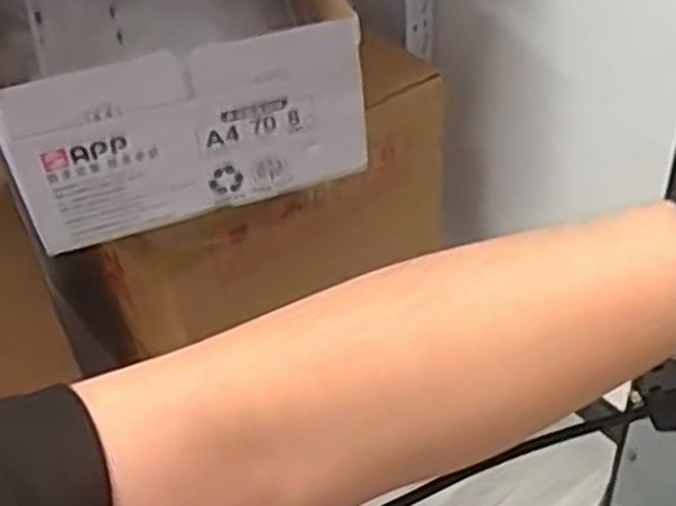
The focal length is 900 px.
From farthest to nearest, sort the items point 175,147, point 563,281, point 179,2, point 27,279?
point 27,279 → point 179,2 → point 175,147 → point 563,281

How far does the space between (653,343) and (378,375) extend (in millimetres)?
91

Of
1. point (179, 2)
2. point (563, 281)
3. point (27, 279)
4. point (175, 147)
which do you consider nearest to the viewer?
point (563, 281)

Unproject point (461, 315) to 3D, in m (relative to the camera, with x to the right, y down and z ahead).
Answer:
(0.041, 0.020, 0.293)

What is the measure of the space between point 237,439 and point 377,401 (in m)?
0.045

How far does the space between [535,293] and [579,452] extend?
1.093m

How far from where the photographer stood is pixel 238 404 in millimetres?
300

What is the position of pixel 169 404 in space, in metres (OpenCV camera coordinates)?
(-0.052, 0.048, 0.304)

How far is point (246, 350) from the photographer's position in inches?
12.30

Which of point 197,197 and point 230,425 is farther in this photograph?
point 197,197

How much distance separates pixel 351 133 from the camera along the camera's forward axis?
889 millimetres

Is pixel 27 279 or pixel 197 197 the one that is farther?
pixel 27 279

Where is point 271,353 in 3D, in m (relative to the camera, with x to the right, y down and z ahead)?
(-0.020, 0.033, 0.307)

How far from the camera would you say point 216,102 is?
822mm

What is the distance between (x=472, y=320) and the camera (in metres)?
0.292

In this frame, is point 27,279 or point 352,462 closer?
point 352,462

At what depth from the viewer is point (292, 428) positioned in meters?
0.298

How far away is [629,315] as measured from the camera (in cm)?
28.3

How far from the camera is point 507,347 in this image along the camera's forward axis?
28.9 centimetres

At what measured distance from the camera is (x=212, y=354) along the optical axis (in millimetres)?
317

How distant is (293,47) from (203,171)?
0.147 meters

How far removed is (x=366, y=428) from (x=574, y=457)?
109.0 centimetres

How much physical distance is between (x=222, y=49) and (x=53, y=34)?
0.175 m
